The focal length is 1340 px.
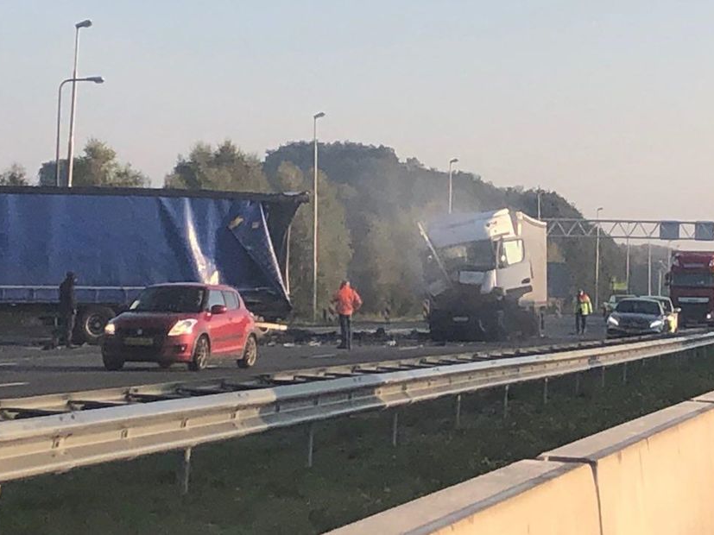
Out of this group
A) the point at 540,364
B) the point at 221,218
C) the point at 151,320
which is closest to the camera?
the point at 540,364

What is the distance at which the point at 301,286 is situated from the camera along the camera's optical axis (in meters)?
69.9

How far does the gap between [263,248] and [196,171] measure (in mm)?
45825

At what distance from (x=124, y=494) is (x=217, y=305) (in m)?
13.4

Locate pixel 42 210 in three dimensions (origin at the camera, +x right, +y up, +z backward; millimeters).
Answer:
(-7672, 1381, -32943)

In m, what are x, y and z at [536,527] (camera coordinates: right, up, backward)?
(0.64, -0.93, -4.76)

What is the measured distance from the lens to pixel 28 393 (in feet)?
53.3

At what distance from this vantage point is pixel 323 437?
45.2ft

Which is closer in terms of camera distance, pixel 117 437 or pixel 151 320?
pixel 117 437

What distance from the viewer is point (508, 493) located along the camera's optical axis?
15.3ft

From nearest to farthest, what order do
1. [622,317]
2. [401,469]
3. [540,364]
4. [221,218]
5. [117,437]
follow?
[117,437], [401,469], [540,364], [221,218], [622,317]

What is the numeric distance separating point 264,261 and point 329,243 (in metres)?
45.5

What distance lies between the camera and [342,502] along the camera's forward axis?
9.57 metres

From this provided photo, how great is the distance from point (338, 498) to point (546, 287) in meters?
36.4

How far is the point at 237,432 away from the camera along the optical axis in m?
9.81

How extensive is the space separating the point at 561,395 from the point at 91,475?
11058 millimetres

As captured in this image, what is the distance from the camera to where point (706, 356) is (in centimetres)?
3280

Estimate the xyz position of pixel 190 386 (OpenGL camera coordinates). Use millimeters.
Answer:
(-1594, -1136, -12879)

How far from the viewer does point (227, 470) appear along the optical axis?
36.2 ft

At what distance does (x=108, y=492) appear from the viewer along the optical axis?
31.5 ft

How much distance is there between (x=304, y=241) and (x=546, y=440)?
194 feet

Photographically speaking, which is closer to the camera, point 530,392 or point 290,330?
point 530,392

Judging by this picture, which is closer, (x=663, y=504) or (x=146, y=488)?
(x=663, y=504)
